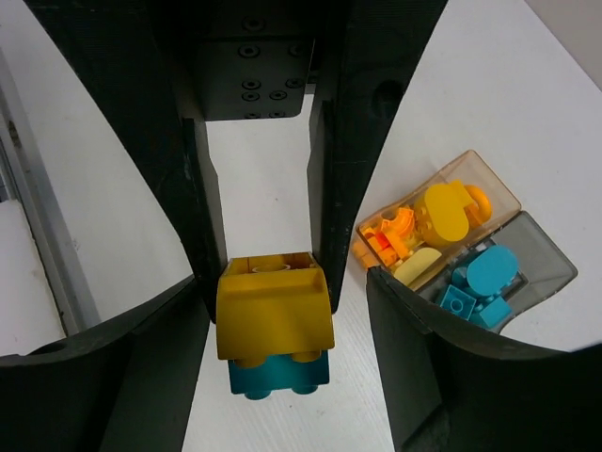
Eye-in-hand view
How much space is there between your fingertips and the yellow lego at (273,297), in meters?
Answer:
Roughly 0.045 m.
